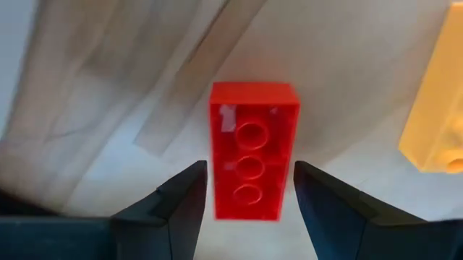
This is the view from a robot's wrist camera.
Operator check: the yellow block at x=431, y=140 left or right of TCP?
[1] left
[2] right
[2]
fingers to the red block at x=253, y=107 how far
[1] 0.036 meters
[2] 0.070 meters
[1]
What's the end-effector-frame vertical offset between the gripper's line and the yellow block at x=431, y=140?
0.017 meters up
